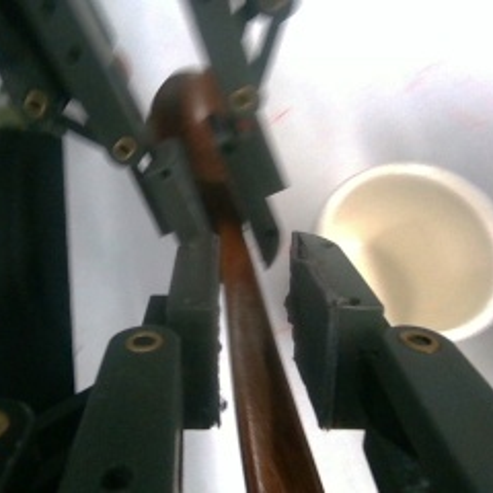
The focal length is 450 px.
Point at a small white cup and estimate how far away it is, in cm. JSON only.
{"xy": [415, 226], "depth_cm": 17.8}
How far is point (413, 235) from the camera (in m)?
0.18
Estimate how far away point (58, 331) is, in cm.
28.1
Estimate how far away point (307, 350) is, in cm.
8.4
